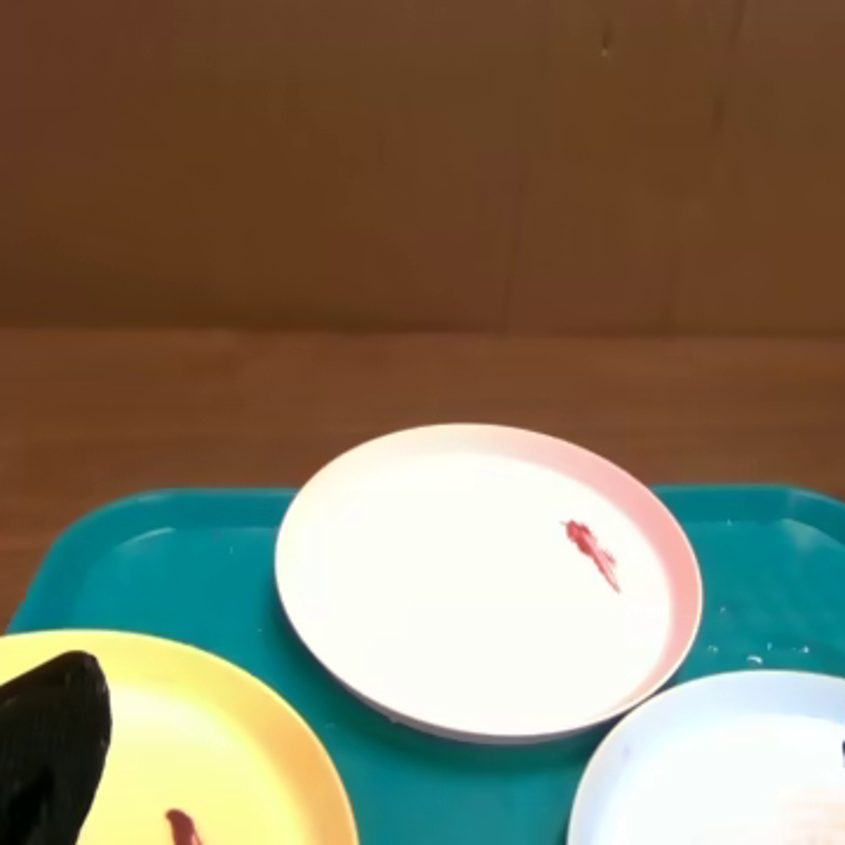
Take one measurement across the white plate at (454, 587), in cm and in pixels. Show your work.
Real size ≈ 18.2 cm
Edges: (275, 583), (700, 583)
Size in the image = 700 - 275 = 425 px
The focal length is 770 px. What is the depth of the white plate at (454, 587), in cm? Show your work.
Depth = focal length · real size / size in the image = 770 · 18.2 / 425 = 33.0 cm
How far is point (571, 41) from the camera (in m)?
0.528
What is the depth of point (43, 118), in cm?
51.5
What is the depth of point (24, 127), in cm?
51.6
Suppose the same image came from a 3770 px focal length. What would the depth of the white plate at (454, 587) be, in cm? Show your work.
Depth = focal length · real size / size in the image = 3770 · 18.2 / 425 = 161.4 cm
